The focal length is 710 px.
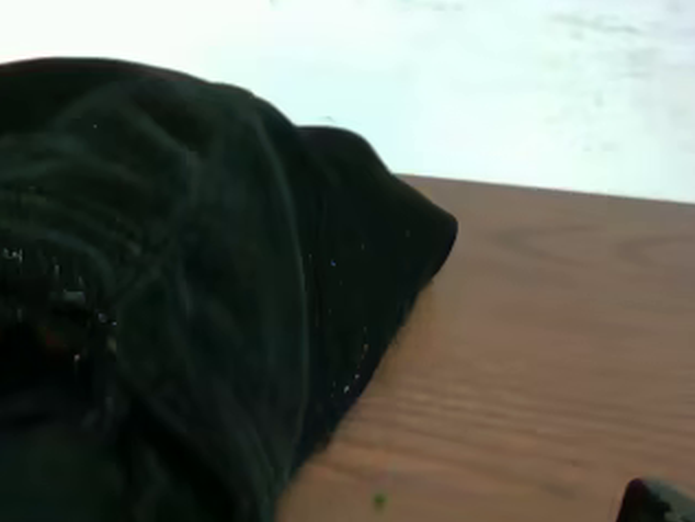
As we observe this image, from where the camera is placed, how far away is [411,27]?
567mm

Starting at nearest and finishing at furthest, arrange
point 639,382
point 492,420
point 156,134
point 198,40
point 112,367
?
point 112,367
point 156,134
point 492,420
point 639,382
point 198,40

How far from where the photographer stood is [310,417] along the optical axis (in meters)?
0.33

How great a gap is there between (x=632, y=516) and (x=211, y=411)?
0.513 feet

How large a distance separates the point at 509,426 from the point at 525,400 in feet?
0.09

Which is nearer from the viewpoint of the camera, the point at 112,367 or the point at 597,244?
the point at 112,367

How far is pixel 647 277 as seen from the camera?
20.94 inches

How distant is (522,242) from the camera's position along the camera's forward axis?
552 millimetres

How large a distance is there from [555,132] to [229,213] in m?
0.42

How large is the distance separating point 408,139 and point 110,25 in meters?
0.26

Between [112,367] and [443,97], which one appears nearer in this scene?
[112,367]

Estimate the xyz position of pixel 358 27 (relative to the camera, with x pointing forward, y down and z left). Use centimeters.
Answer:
(56.4, -18.3, -0.7)

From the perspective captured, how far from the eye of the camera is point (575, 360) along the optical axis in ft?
1.41

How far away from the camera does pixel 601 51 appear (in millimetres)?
588

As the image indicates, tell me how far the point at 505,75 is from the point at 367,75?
11.1 centimetres

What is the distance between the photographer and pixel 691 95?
61.3 centimetres

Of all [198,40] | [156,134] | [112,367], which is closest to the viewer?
[112,367]

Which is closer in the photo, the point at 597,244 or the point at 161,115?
the point at 161,115

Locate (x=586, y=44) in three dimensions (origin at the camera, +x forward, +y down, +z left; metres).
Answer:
(0.585, -0.170, -0.186)

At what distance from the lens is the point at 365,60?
57.7 cm

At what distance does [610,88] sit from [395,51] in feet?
0.58

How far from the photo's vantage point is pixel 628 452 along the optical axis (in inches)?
14.57

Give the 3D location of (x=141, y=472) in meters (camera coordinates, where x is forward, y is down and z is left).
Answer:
(0.228, 0.070, 0.068)
